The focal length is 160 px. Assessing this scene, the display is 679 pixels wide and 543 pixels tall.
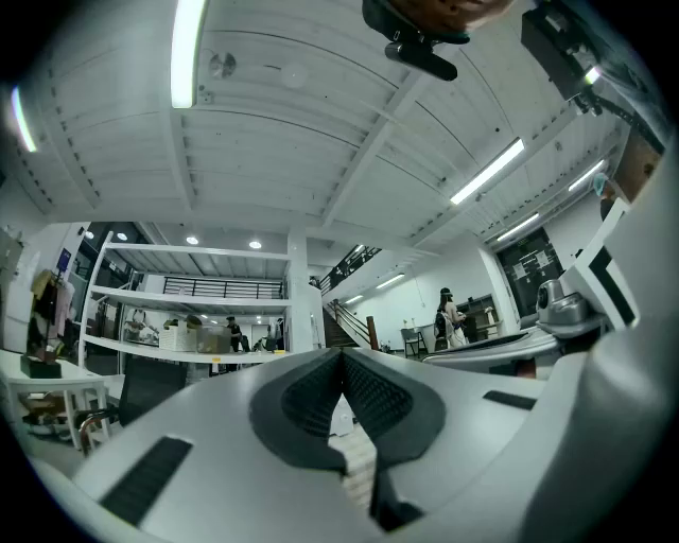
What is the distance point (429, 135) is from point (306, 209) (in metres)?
1.85

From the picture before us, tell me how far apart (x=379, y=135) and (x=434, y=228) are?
2184 millimetres

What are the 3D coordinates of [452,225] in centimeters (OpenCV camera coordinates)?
(244.8, -100.8, 297.1)

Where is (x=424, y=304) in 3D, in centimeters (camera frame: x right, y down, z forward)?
(233.9, 90.9, 402.5)

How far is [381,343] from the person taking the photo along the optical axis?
501.7 cm

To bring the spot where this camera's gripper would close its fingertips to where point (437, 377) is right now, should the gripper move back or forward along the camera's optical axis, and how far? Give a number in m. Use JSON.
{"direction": "back", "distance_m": 0.052}

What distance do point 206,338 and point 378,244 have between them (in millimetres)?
2787

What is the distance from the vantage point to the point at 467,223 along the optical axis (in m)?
2.92

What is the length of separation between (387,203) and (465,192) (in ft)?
3.62

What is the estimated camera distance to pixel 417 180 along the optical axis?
1.92 meters

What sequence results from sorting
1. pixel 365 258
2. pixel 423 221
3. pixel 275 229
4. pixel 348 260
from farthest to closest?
pixel 348 260 > pixel 365 258 > pixel 423 221 > pixel 275 229

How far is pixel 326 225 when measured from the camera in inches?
92.17

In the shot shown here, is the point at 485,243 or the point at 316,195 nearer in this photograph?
the point at 316,195

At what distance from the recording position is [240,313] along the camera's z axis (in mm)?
1481

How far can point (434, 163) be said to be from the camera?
1.66m

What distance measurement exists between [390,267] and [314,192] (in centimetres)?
320.7

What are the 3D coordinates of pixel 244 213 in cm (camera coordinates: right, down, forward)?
(-128.6, -79.1, 191.8)

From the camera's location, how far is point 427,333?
356.0 cm

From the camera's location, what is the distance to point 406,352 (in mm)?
3817

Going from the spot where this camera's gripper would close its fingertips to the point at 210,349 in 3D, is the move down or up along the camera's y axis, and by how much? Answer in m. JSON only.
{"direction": "down", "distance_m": 0.581}

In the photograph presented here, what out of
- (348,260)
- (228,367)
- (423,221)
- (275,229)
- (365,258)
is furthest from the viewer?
(348,260)

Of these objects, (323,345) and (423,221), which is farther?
(323,345)

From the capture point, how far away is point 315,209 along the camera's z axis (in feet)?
7.43

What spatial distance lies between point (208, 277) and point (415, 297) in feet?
15.29

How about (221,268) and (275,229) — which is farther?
(275,229)

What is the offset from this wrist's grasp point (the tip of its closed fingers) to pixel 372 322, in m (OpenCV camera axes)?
(0.916, 1.360, 4.127)

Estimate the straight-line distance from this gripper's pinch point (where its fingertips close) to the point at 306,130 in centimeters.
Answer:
185.8
